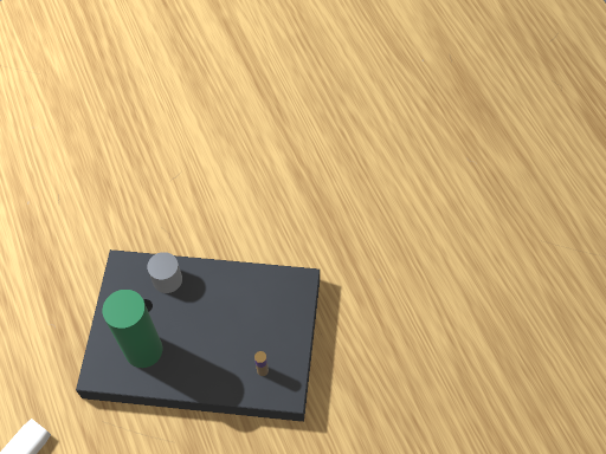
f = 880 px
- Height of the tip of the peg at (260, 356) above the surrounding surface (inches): 1 inch
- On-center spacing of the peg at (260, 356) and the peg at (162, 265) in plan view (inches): 3 inches
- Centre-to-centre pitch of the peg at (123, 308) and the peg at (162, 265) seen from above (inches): 2 inches
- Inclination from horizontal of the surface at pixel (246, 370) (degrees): 0°
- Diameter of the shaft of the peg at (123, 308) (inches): 1 inch
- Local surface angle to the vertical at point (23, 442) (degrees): 90°
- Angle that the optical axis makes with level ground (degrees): 61°
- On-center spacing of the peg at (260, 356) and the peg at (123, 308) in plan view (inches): 3 inches
